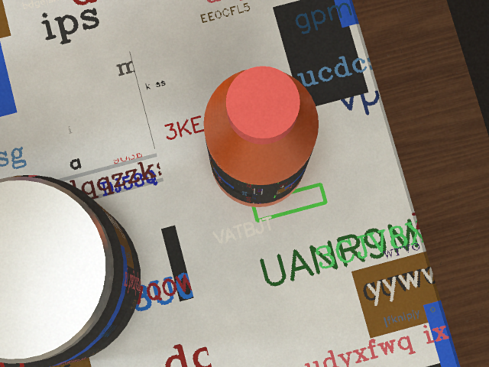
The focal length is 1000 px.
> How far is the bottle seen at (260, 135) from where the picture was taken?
40.4 cm
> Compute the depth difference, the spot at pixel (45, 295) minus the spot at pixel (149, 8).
-12.5 cm
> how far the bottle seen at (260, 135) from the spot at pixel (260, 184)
5.7 cm
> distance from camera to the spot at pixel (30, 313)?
43.1 cm
